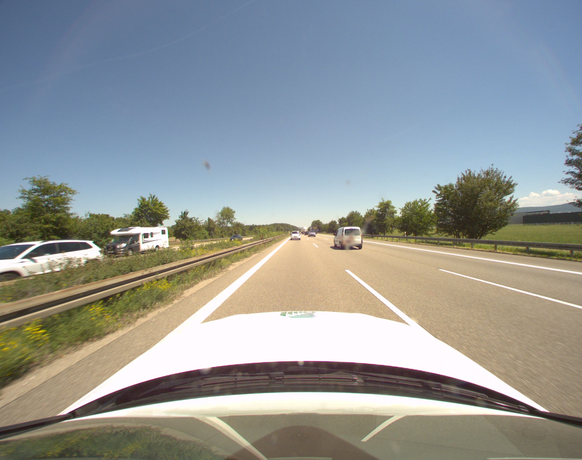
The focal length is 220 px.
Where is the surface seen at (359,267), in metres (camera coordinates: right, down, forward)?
(2.61, 1.56, 8.81)

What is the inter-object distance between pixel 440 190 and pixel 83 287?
97.7 feet

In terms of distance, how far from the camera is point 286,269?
877cm

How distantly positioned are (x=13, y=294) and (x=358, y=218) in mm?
65121

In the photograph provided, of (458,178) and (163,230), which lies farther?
(163,230)

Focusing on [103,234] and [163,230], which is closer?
[163,230]

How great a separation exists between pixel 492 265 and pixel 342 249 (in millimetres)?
9163

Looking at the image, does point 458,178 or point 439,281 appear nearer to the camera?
point 439,281

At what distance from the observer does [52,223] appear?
22.6 metres

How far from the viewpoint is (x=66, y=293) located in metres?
3.08

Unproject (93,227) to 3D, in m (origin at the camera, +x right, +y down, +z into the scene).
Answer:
(-25.30, -0.15, 27.29)

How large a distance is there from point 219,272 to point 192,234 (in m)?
51.0

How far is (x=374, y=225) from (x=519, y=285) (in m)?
43.3

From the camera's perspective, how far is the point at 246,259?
1200 cm

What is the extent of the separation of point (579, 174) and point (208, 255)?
2013cm

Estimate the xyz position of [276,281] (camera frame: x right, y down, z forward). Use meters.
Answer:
(-0.58, 1.60, 6.63)

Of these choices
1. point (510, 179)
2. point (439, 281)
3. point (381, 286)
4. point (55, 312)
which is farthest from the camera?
point (510, 179)

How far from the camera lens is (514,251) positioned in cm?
1516

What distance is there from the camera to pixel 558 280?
6.28 meters

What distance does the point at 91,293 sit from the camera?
11.7 feet

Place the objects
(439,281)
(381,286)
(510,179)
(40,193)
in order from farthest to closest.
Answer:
(40,193)
(510,179)
(439,281)
(381,286)

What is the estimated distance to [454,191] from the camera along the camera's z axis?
23.1 meters

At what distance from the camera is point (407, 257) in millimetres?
11815
